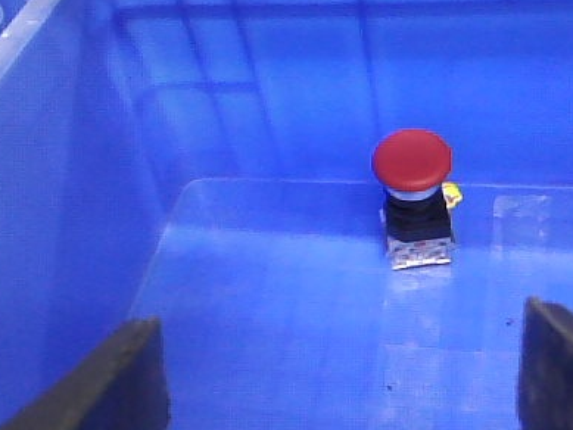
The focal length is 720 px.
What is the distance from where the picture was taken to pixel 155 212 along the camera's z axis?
1.400 ft

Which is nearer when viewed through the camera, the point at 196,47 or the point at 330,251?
the point at 196,47

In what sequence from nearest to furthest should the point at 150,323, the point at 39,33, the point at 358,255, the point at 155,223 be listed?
the point at 150,323
the point at 39,33
the point at 358,255
the point at 155,223

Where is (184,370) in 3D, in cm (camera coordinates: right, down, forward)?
(-5.0, 7.7, 37.3)

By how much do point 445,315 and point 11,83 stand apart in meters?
0.228

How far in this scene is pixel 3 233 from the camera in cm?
29.9

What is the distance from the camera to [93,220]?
0.363m

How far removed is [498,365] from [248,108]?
0.188m

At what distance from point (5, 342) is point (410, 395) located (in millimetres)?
177

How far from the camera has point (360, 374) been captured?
35.3 centimetres

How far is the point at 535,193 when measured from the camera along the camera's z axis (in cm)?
39.8

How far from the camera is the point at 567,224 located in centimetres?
38.1

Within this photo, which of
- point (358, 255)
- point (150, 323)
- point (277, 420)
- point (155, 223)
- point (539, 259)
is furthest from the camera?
point (155, 223)

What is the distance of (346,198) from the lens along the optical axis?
42.4 cm

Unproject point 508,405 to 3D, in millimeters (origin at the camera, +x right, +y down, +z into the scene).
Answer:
(101, 86, 329)

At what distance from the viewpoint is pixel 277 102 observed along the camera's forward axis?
0.393 meters

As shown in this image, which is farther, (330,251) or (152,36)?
(330,251)

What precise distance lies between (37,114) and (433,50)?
183 mm

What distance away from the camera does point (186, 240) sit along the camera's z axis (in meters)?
0.427

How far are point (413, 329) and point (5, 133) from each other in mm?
208

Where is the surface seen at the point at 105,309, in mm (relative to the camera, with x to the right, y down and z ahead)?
(-91, 47, 377)

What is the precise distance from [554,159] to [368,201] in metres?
0.106

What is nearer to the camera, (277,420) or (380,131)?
(277,420)
